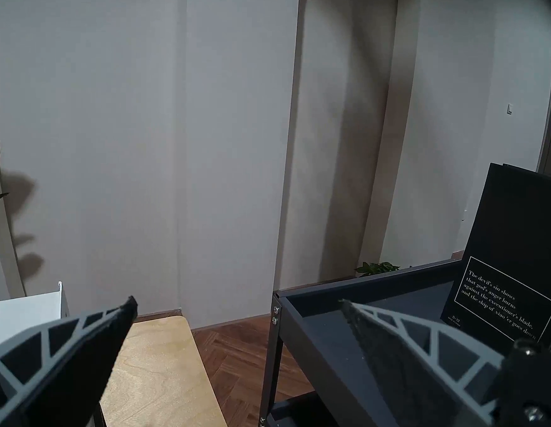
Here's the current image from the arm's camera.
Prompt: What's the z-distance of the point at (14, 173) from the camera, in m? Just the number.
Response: 1.131

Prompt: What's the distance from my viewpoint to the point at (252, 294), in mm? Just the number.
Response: 1674

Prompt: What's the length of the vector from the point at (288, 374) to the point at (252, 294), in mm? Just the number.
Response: 473

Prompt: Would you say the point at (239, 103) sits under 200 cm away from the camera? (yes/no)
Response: Yes

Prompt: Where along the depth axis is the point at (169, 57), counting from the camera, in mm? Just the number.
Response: 1287

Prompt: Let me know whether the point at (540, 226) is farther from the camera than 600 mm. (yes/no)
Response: No

